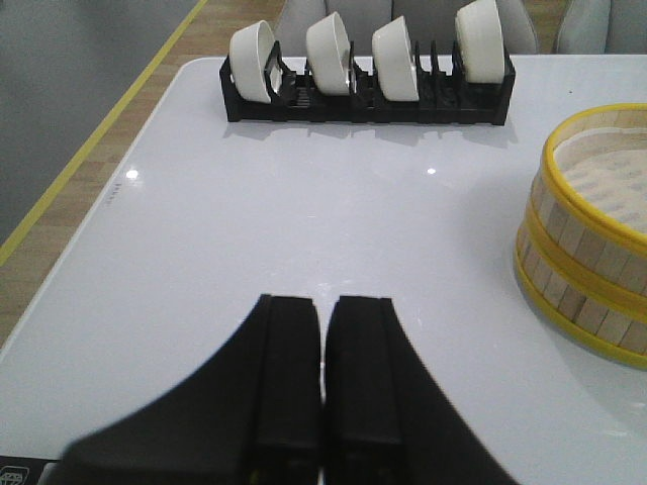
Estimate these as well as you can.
Q: Of the two, the point at [84, 157] and the point at [360, 225], which one is farther back?
A) the point at [360, 225]
B) the point at [84, 157]
A: B
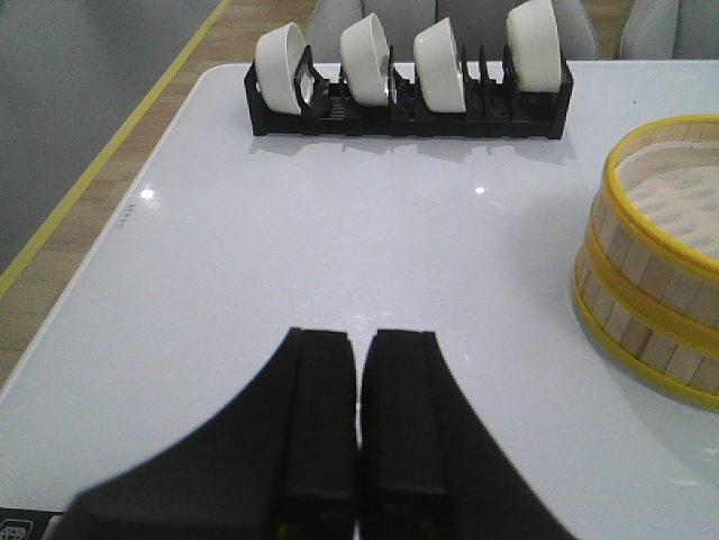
Q: Of the two, the point at [111, 335] and the point at [233, 502], which one is farther back?
A) the point at [233, 502]
B) the point at [111, 335]
A: B
